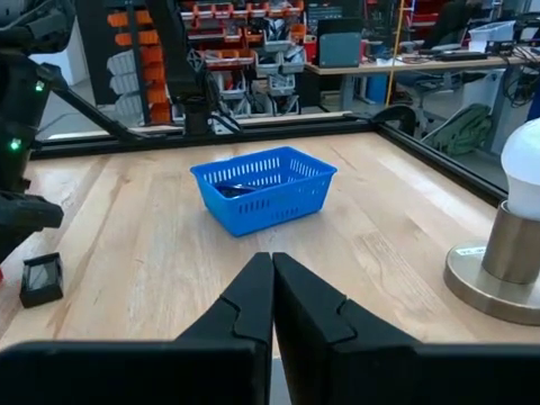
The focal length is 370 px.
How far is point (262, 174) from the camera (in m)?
0.51
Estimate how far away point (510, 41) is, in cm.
221.2
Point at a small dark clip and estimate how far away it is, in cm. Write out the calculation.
Location: (42, 279)
Edges: (21, 280), (62, 280)
Span in pixels = 62 - 21 = 41 px
Actual span: about 4.0 cm
Depth = focal length * actual span / span in pixels = 370 * 4.0 / 41 = 36.1 cm
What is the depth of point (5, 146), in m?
0.32
